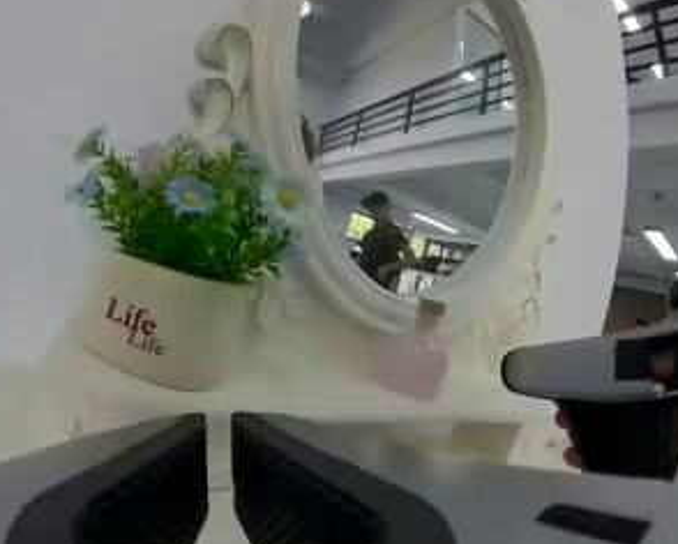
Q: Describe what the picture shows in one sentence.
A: A gripper's dark jaws reach toward a white dressing table with an ornate oval mirror, a white pot of blue and white flowers and a pinkish corked bottle, while another gripper-like device is held at the right.
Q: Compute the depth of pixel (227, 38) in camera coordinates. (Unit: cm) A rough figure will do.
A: 29 cm.
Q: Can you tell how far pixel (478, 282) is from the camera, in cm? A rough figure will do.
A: 52 cm.
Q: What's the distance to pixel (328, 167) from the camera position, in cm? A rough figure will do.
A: 39 cm.
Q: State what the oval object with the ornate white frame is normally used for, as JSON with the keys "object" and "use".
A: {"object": "mirror", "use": "seeing one's reflection"}
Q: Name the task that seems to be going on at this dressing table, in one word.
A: Manipulation
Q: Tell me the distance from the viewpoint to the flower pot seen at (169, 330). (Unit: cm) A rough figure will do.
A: 20 cm.
